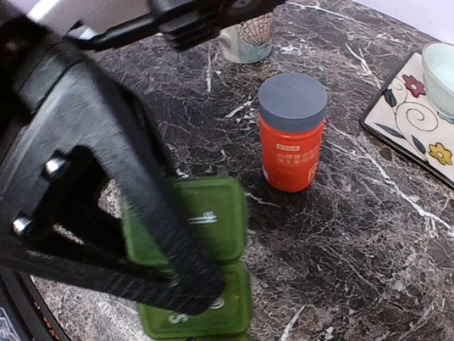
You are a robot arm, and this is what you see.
How wide is the orange bottle, for grasping purposes? -> 0.048m
So how far away from us is the orange bottle in this picture? -> 0.198m
